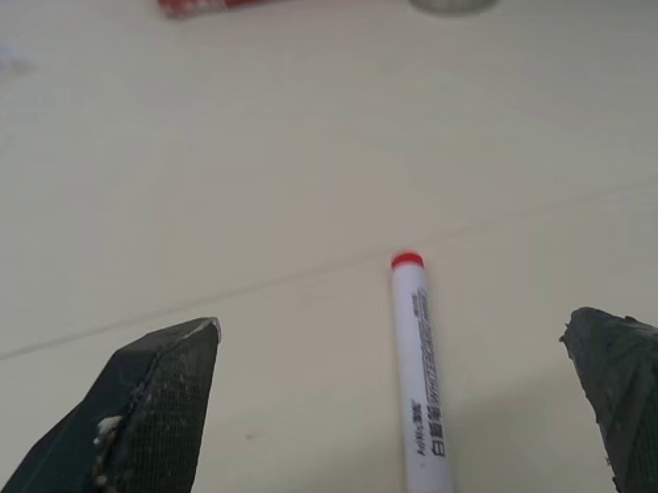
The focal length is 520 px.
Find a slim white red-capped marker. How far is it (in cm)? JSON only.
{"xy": [428, 483], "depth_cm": 16.9}
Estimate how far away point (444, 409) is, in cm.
19.1
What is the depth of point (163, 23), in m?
0.422
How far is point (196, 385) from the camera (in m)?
0.088
